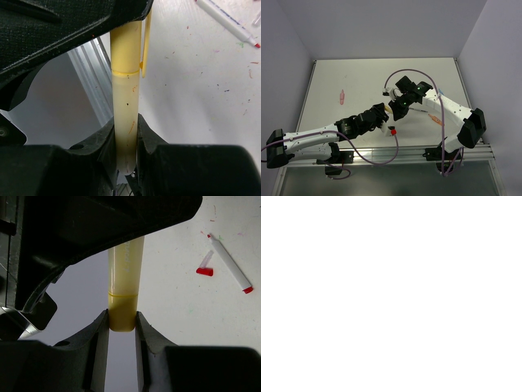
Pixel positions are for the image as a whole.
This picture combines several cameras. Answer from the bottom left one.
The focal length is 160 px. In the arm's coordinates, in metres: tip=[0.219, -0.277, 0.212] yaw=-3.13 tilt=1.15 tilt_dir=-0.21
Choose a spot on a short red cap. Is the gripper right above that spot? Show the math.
Short red cap: at (204, 271)
Where the gripper would land: (260, 270)
Error right in the image ≈ -0.078 m
Error up in the image ≈ -0.042 m
Image right, in the arm's axes = (cos(yaw), sin(yaw)) = (cos(-3.13), sin(-3.13)) = (-1.000, -0.012)
Image up, in the arm's axes = (-sin(yaw), cos(yaw)) = (0.012, -1.000)
Move = error right · image right + error up · image up = -0.078 · (-1.000, -0.012) + (-0.042) · (0.012, -1.000) = (0.077, 0.043) m
New position = tip + move = (0.219, -0.277) + (0.077, 0.043) = (0.296, -0.234) m
Distance to move = √(0.077² + 0.043²) = 0.088 m
Lined up (within 0.02 m)? 0.088 ≥ 0.02, so no
